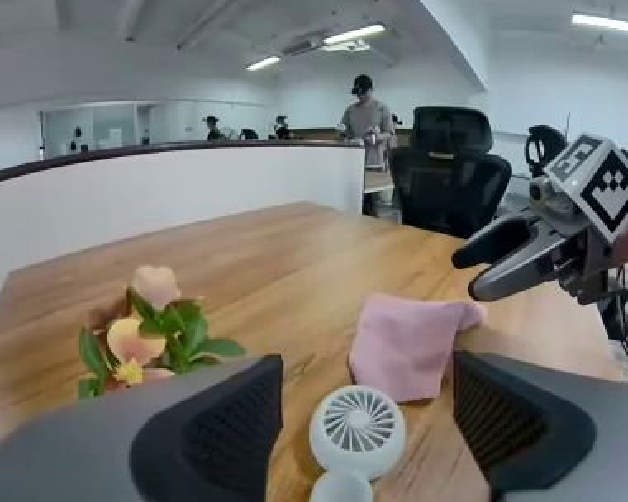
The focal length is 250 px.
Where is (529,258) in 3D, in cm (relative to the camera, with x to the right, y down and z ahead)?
(18.5, 0.9, 16.7)

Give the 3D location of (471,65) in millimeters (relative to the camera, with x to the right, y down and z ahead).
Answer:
(1810, -2277, 2165)

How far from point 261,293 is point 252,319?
70 millimetres

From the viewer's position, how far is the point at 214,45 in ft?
15.297

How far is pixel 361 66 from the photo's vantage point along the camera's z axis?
4.238m

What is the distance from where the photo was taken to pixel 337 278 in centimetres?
45.4

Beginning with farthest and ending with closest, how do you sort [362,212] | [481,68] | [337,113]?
1. [337,113]
2. [481,68]
3. [362,212]

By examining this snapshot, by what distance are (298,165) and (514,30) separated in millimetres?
4613

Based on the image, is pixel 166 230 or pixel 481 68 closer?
pixel 166 230

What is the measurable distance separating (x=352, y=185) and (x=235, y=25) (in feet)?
16.628

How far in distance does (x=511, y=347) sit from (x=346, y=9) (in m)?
4.898

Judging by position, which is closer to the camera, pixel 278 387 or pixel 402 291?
pixel 278 387

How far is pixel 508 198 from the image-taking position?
3.246 metres

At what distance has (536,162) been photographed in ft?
2.320

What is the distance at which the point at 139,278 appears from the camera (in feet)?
0.529

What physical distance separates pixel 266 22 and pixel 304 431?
573.1cm

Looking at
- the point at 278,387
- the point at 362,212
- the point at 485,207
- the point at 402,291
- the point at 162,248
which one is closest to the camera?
the point at 278,387

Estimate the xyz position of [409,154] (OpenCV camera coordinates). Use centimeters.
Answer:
(38.3, -40.4, 93.6)

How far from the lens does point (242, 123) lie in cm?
610.1

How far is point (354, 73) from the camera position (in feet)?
14.323

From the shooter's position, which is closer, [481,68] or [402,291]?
[402,291]

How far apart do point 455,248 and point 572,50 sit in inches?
184.97

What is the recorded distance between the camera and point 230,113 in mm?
5818
